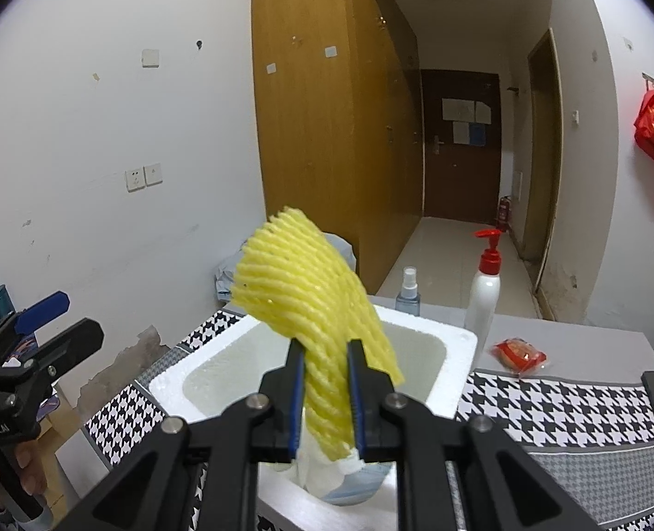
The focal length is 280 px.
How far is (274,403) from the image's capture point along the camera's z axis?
0.248ft

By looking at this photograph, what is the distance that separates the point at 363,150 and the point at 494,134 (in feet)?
8.49

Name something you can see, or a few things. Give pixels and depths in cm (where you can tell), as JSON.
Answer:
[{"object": "yellow foam net", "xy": [311, 311]}, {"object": "white foam box", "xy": [457, 343], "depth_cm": 18.2}, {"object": "houndstooth-covered table", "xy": [556, 403]}]

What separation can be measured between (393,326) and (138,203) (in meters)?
1.10

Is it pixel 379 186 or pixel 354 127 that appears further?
pixel 379 186

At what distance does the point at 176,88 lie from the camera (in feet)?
3.05

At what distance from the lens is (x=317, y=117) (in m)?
1.29

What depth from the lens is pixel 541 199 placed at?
1.98 metres

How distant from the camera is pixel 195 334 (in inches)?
18.42

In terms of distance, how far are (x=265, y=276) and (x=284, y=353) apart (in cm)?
14.9

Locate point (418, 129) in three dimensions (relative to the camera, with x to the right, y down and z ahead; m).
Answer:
(1.095, -1.628, 2.987)

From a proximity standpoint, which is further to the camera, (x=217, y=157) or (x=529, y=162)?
(x=529, y=162)

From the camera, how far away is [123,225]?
86.8 cm

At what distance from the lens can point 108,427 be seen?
0.26 metres

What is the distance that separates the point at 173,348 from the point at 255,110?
143.3 centimetres

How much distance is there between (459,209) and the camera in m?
3.43

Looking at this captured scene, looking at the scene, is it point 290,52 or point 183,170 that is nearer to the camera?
point 183,170

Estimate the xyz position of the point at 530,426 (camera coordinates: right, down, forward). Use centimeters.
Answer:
(25.1, 19.6, 23.8)
